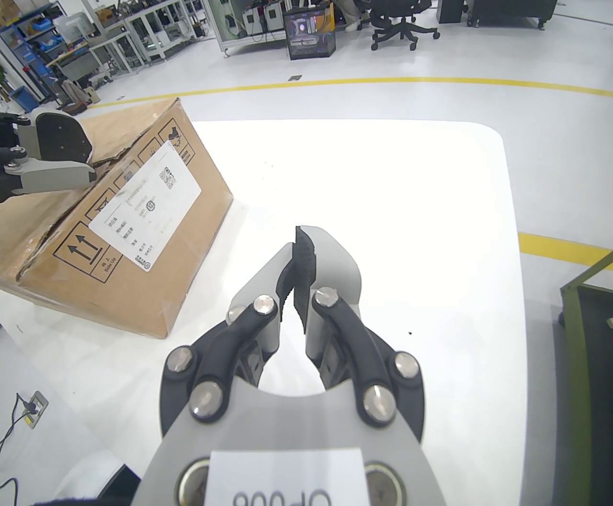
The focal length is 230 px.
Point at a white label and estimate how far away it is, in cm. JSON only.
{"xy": [141, 218], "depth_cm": 23.3}
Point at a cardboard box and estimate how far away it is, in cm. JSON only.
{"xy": [54, 262], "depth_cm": 16.4}
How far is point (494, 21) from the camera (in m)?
2.23
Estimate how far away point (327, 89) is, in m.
1.93
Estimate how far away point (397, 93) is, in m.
1.69
